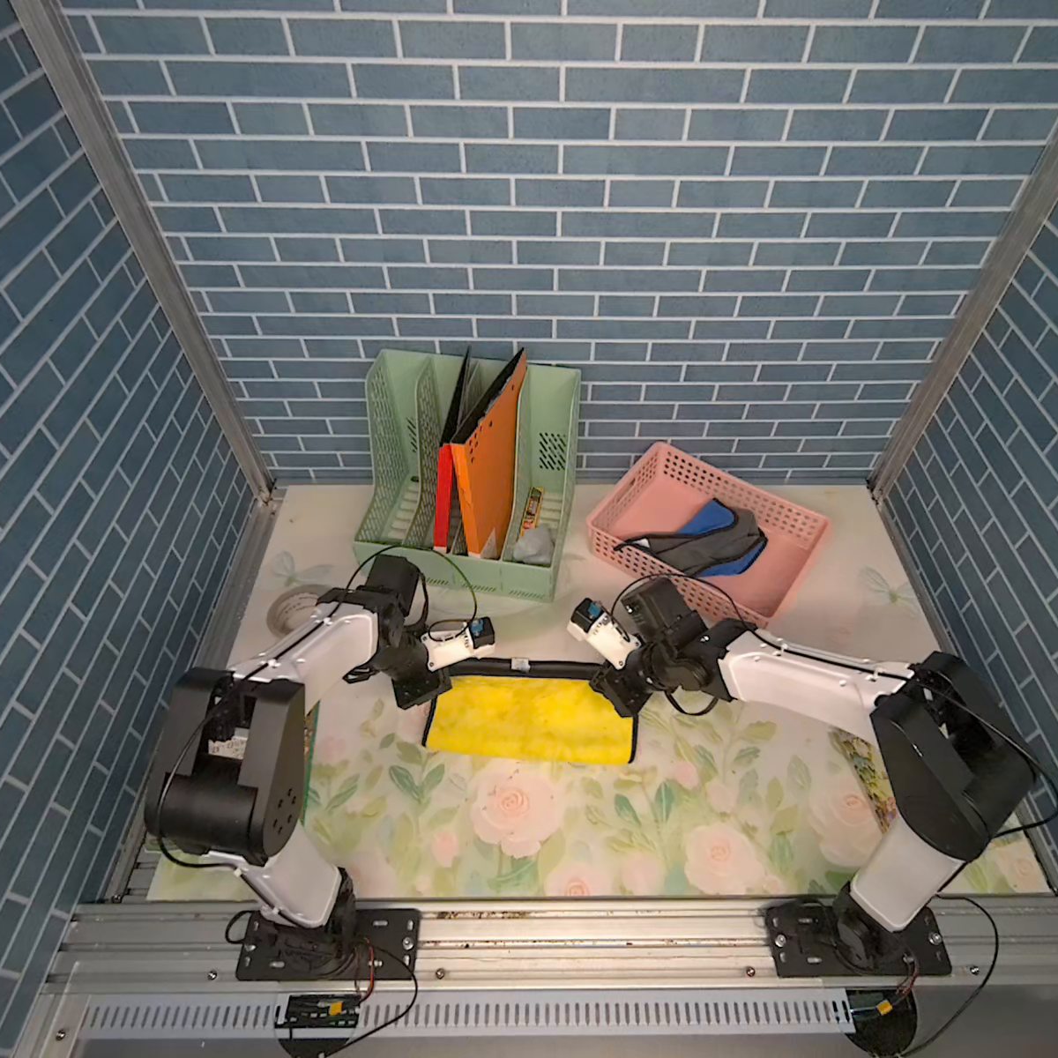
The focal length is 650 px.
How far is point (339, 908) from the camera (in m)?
0.659
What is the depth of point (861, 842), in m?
0.831
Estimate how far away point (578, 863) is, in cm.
81.4
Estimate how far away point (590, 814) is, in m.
0.849
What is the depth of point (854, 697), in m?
0.520
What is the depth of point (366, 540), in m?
1.079
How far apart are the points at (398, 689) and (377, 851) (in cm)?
20.5
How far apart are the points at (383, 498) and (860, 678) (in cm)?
83.3
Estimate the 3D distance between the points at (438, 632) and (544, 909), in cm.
35.8
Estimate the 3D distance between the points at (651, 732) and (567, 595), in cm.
26.3
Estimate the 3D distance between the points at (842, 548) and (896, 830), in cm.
66.6
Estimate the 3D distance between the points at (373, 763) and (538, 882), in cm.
27.1
